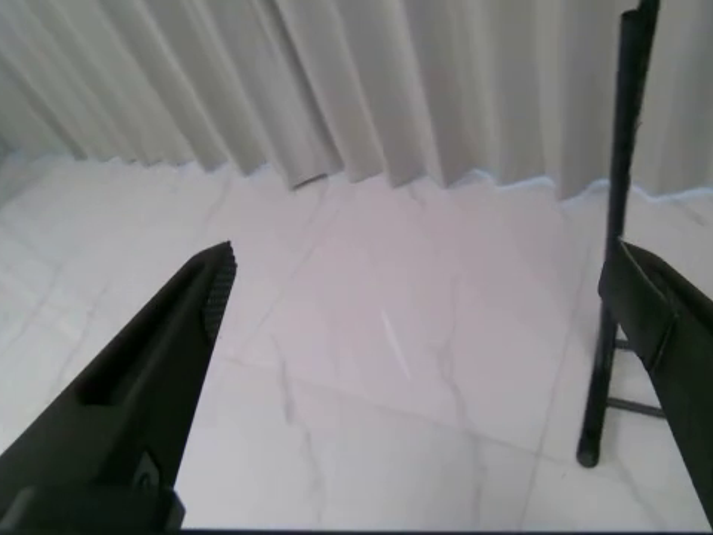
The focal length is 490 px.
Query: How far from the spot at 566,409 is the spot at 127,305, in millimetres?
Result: around 1371 millimetres
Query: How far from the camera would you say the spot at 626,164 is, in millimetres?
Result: around 627 millimetres
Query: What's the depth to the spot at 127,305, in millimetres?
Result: around 1630 millimetres
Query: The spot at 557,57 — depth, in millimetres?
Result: around 1117 millimetres
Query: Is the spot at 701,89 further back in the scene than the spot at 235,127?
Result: no
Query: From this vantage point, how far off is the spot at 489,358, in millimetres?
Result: around 1119 millimetres
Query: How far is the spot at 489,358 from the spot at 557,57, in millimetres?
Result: around 732 millimetres
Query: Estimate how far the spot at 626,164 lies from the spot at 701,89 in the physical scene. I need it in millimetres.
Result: around 665 millimetres
